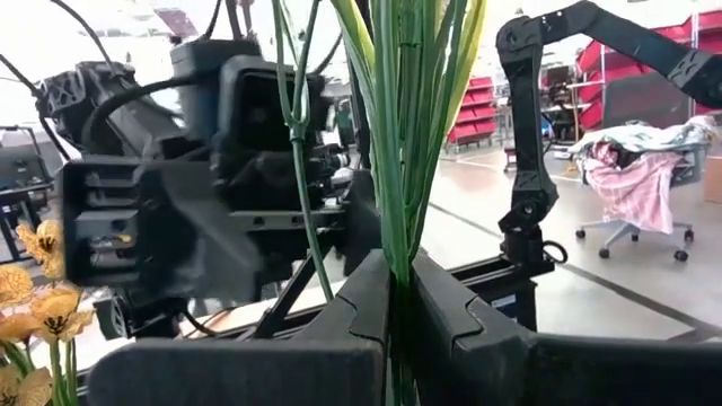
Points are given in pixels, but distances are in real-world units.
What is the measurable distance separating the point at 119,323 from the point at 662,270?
362.5 cm

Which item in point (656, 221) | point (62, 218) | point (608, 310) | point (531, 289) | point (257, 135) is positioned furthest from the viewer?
point (656, 221)

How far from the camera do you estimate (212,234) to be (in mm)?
170

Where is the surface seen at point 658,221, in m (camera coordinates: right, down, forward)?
(2.643, 0.138, 3.241)

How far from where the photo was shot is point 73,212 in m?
0.15

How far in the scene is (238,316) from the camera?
631 millimetres

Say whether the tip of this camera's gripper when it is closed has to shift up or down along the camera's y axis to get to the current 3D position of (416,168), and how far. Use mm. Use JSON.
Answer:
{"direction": "up", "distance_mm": 29}

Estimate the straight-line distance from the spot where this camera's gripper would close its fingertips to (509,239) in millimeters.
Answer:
615

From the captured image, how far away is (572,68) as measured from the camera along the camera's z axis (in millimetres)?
4668

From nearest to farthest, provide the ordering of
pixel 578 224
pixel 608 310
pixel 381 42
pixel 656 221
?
pixel 381 42
pixel 608 310
pixel 656 221
pixel 578 224

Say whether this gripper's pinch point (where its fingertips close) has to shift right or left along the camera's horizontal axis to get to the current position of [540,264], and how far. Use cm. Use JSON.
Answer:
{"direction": "right", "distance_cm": 31.1}

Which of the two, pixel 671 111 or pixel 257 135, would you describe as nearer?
pixel 257 135

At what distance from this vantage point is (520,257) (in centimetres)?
65.6

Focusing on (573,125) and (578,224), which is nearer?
(578,224)

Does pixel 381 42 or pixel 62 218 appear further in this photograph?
pixel 62 218

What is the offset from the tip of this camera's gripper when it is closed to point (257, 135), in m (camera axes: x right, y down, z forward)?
(-0.066, -0.056, 0.083)

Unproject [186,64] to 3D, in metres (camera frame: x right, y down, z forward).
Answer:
(-0.104, -0.083, 0.214)

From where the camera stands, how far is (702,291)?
8.254 feet

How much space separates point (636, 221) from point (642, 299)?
46.51 inches

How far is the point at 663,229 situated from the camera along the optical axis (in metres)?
3.22

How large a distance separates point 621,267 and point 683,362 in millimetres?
3698

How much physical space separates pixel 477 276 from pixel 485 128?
516.0 centimetres

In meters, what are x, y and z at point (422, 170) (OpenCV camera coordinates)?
(0.015, -0.009, 0.096)

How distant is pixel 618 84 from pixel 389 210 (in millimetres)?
5332

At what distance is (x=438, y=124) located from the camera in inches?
3.76

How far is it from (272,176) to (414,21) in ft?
0.40

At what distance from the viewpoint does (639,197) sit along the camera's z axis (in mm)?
3368
